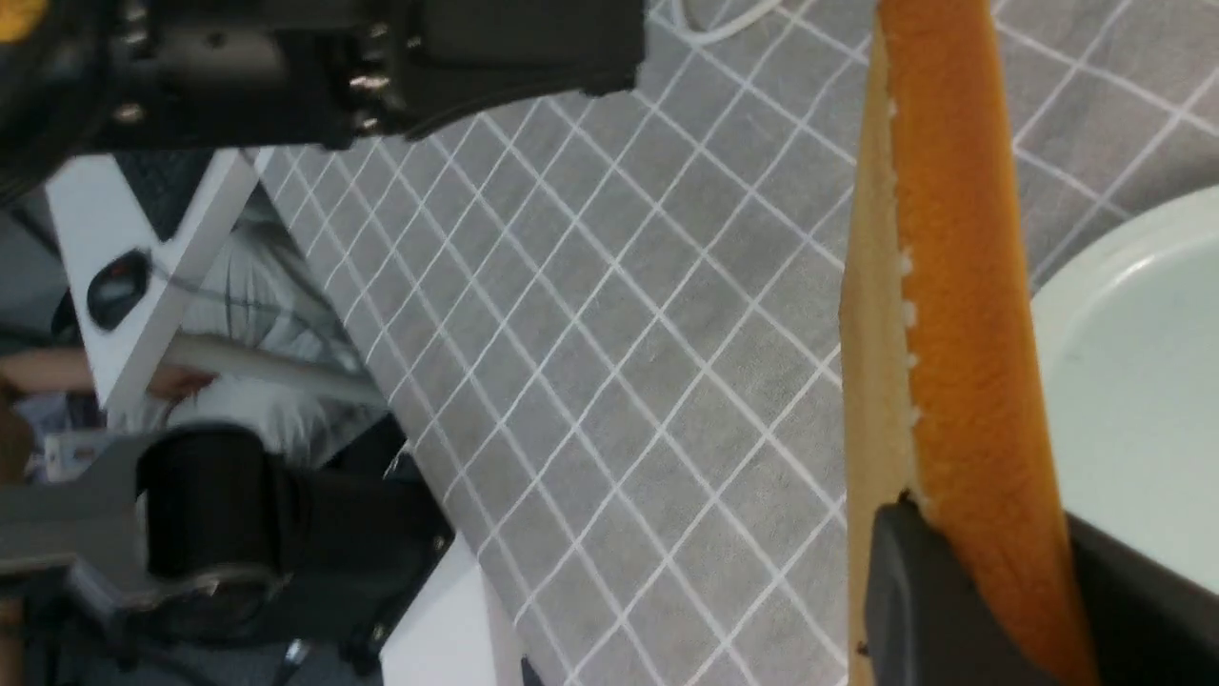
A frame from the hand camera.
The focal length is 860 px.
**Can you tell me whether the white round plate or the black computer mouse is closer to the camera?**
the white round plate

